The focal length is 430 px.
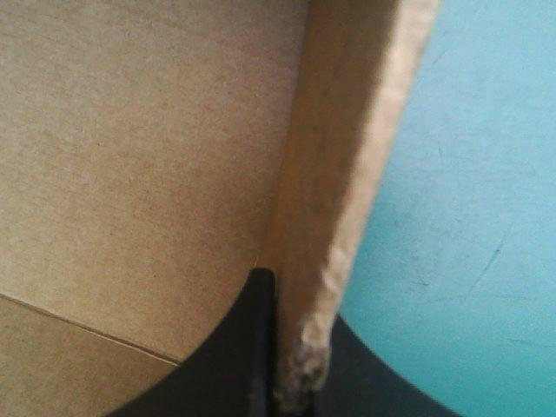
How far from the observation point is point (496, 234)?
205 millimetres

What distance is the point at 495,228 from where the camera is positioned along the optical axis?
205mm

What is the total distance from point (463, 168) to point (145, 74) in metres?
0.158

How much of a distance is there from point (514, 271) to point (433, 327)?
46mm

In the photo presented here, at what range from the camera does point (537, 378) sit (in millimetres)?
210

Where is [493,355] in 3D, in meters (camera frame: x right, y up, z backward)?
(0.106, -0.082, -0.211)

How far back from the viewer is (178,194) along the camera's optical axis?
0.702 ft

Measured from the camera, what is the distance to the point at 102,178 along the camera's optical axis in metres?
0.217

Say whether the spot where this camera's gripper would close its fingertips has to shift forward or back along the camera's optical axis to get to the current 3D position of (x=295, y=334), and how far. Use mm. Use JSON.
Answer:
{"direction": "back", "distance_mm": 31}

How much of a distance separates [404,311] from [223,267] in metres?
0.092

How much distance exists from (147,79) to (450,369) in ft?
0.676

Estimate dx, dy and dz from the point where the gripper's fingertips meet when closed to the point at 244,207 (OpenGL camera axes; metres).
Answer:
(-0.017, 0.023, -0.089)

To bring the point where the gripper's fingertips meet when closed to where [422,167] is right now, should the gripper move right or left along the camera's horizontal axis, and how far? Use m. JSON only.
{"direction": "right", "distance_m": 0.068}

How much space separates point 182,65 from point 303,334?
6.23 inches

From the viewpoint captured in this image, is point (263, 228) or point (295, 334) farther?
point (263, 228)

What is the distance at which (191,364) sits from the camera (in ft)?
0.243

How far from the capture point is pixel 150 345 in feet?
0.732

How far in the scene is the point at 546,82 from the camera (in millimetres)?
197

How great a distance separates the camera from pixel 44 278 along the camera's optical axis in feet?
0.741

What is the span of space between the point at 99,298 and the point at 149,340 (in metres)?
0.034

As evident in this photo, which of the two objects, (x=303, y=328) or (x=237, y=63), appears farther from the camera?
(x=237, y=63)

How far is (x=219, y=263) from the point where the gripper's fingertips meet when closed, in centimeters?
9.8

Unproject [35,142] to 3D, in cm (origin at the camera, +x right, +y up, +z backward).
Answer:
(-12.2, 2.3, -21.9)

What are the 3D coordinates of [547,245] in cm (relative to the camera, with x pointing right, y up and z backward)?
(12.7, -2.7, -20.3)
